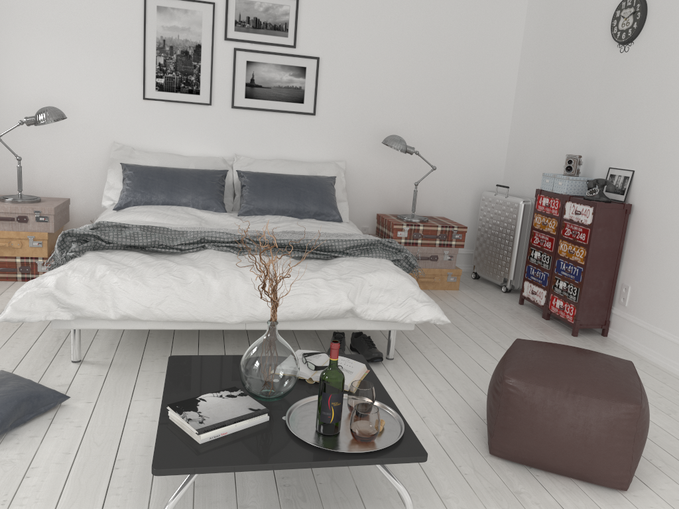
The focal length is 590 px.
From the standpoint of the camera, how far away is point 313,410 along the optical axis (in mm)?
2022

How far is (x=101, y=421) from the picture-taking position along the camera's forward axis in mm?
2445

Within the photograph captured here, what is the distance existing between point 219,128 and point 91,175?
1.12 m

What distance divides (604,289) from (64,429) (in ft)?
11.1

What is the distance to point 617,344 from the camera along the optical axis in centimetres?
397

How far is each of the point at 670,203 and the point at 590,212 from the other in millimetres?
472

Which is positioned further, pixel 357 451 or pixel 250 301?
pixel 250 301

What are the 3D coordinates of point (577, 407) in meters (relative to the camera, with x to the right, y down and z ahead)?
(0.90, 0.58, 2.22)

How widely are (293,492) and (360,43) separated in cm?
403

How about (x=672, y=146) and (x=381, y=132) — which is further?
(x=381, y=132)

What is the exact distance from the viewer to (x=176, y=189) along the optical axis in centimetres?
440

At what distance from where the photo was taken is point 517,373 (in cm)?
235

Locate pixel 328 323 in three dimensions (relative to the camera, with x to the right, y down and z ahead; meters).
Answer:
(-0.06, 0.37, 3.14)

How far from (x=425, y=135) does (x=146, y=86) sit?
245 centimetres

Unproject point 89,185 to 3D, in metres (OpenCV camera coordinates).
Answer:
(-2.07, -0.57, 4.86)

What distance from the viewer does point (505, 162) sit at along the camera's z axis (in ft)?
18.4

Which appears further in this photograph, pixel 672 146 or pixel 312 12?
pixel 312 12

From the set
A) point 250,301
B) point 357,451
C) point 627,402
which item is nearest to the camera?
point 357,451

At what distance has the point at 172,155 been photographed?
4732mm

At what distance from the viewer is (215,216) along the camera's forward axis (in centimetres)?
431

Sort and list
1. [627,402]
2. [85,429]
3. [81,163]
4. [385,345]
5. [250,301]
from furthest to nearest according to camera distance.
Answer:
[81,163] → [385,345] → [250,301] → [85,429] → [627,402]

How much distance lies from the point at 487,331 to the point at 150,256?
7.37 ft

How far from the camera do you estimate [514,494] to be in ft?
7.14
